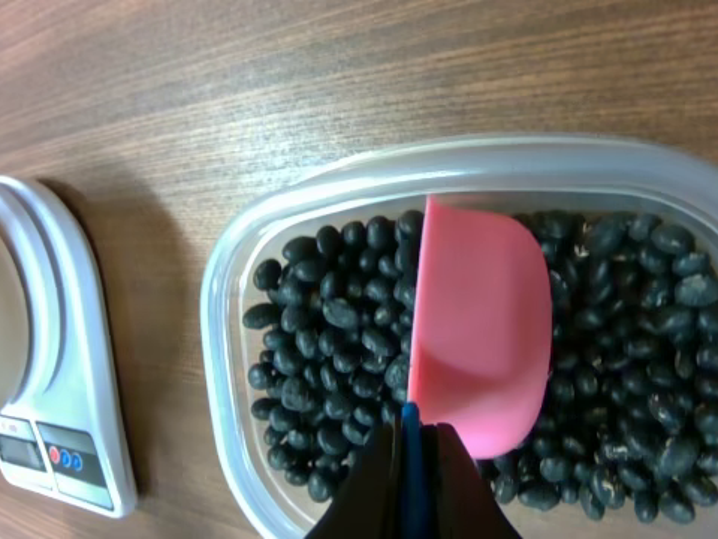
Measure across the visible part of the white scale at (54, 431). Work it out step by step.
True span ≈ 21.5 cm
Edge pixels: (14, 179), (68, 502)
Span in pixels = √((68 - 14)² + (502 - 179)²) = 327 px
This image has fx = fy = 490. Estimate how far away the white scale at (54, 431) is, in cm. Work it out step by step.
Depth = focal length · true span / span in pixels = 490 · 21.5 / 327 = 32.2 cm
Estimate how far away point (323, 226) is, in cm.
15.3
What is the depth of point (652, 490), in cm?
13.7
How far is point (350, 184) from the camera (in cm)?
12.9
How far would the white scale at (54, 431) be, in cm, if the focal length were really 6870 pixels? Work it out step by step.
Depth = focal length · true span / span in pixels = 6870 · 21.5 / 327 = 451.7 cm
